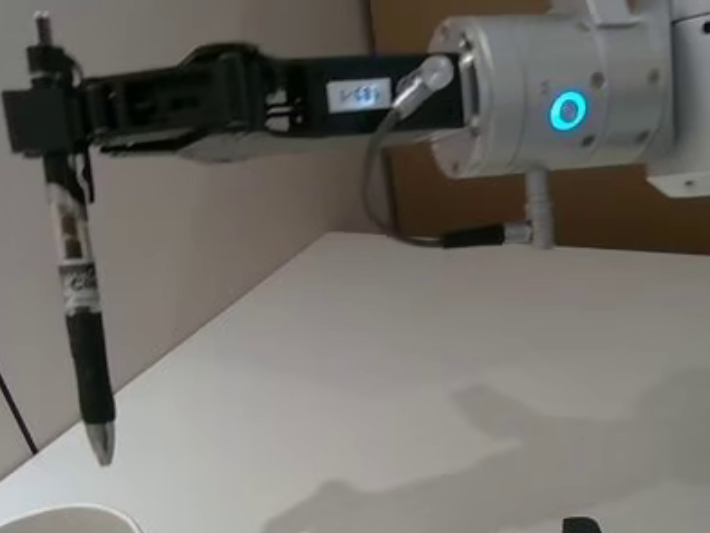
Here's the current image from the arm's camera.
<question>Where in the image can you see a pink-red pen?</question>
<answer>I can't tell, because I don't see any pink-red pen.</answer>
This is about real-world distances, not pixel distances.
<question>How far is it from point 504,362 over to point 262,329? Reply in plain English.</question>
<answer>~235 mm</answer>
